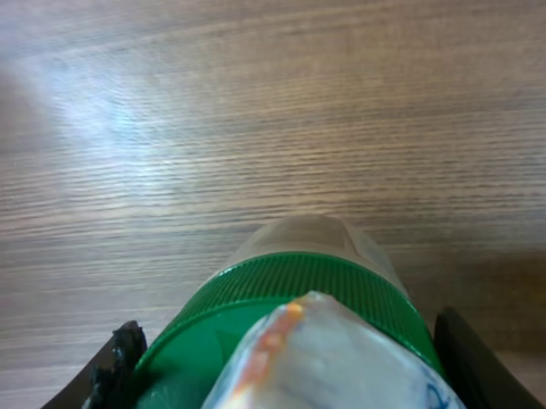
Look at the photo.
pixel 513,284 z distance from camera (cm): 19
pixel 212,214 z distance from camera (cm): 21
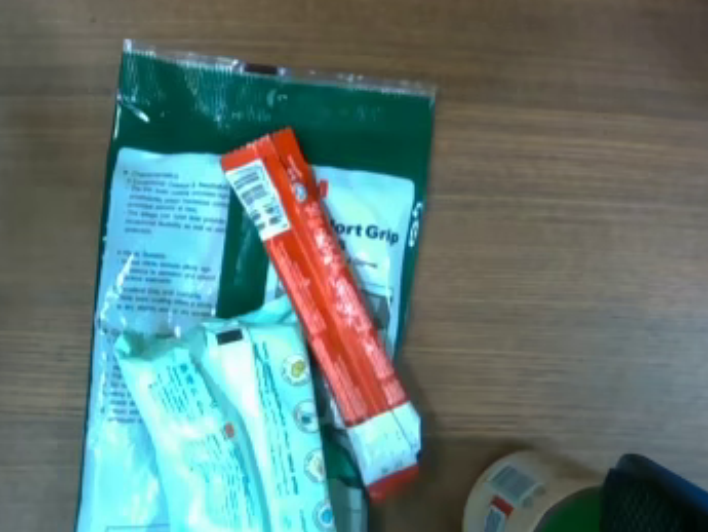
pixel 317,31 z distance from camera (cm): 30
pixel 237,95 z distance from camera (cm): 28
